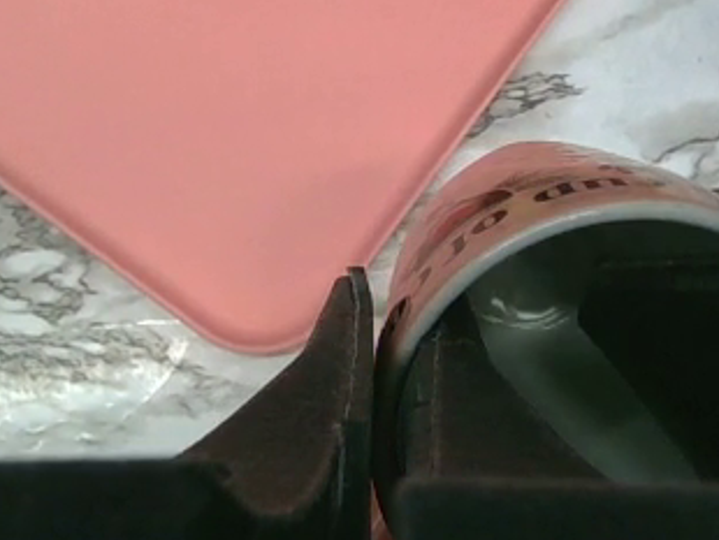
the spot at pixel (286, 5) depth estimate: 0.383 m
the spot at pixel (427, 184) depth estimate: 0.381 m
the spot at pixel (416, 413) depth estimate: 0.094 m
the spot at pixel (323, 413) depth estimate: 0.094 m
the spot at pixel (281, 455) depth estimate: 0.083 m
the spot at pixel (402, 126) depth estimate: 0.381 m
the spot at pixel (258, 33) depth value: 0.380 m
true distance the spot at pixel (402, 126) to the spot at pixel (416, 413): 0.297 m
